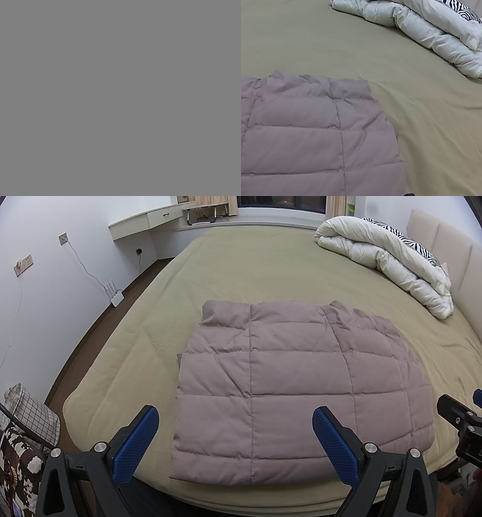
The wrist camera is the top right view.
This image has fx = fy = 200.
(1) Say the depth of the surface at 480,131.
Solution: 49.6 cm
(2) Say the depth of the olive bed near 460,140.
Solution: 44.1 cm
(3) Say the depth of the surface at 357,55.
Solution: 67.6 cm
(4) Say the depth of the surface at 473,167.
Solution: 38.5 cm
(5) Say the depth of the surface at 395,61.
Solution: 69.7 cm
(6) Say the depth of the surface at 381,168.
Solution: 28.3 cm
